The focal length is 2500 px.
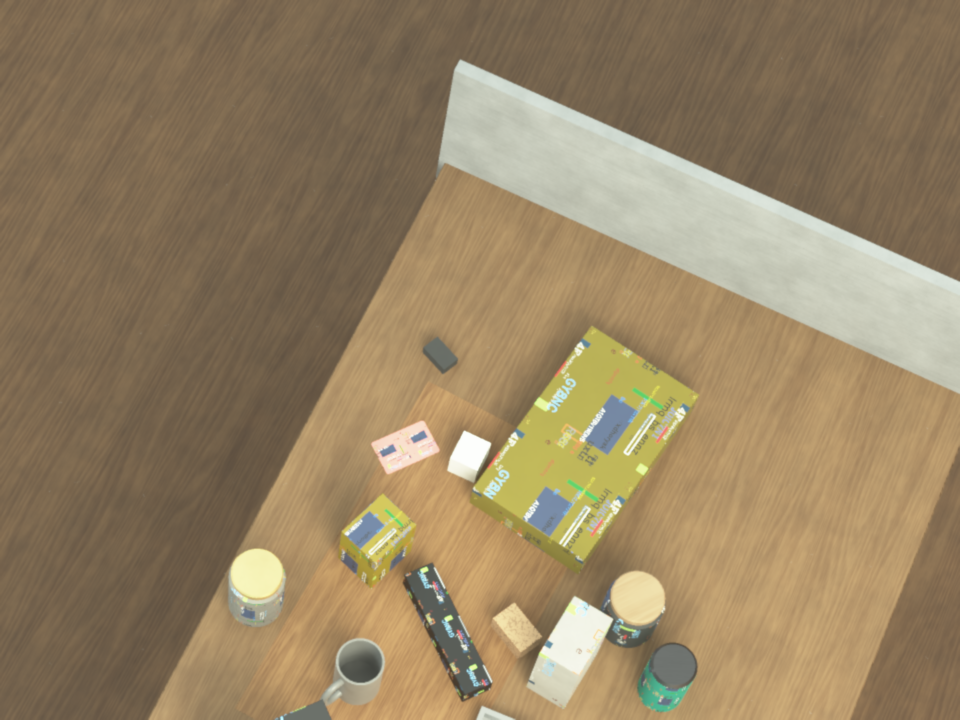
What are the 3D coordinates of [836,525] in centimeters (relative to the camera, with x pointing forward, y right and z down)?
(365.2, 52.2, 24.2)

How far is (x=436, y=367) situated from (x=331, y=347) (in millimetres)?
767

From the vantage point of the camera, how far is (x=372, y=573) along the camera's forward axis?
348.3 cm

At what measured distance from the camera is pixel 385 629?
351.8cm

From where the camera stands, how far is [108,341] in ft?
14.415

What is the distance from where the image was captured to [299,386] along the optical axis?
439.5cm

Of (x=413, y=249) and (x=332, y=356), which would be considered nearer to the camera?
(x=413, y=249)

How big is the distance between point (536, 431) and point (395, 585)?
301mm

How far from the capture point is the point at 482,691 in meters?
3.485

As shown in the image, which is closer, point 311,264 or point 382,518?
point 382,518

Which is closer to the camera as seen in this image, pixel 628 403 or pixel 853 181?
pixel 628 403

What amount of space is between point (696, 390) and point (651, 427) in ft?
0.445

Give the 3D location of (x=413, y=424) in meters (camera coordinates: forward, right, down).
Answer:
(3.650, -0.097, 0.094)

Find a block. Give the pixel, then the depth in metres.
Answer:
(469, 456), 3.583 metres

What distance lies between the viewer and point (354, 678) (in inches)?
137.02

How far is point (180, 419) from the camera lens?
4347 mm

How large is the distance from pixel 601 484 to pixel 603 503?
2.9 centimetres

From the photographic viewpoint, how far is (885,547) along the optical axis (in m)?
3.645
